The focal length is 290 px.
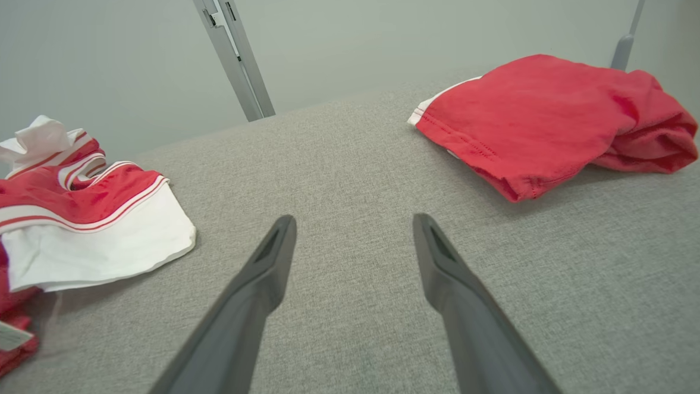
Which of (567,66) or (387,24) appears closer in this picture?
(567,66)

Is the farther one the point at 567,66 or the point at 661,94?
the point at 567,66

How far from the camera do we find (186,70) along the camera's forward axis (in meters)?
0.60

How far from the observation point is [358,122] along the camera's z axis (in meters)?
0.34

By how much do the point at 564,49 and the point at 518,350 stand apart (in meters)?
0.93

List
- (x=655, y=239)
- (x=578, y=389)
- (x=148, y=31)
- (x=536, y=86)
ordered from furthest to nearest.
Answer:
(x=148, y=31) > (x=536, y=86) > (x=655, y=239) > (x=578, y=389)

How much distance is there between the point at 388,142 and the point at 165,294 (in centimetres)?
22.6

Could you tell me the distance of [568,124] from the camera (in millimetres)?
193

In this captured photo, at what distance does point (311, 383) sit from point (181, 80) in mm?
671

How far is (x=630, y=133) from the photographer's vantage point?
0.634 feet

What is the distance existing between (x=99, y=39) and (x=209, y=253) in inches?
23.88

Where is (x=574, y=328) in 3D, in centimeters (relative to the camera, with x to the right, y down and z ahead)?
(11.6, 6.8, 14.8)

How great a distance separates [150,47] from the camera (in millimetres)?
562

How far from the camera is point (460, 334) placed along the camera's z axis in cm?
7.1

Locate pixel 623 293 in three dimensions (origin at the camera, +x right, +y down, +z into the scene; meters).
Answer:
(0.149, 0.052, 0.156)

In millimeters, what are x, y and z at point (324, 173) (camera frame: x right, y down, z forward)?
(-24, -21, 266)

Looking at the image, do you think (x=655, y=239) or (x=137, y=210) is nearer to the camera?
(x=655, y=239)

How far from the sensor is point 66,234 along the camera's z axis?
22.9 cm

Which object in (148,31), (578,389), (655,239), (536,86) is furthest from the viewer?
(148,31)

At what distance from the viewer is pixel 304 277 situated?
191 mm

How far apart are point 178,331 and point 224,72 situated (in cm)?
58.8

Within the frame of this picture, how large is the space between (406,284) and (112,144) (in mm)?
784

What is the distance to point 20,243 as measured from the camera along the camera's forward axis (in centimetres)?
19.9
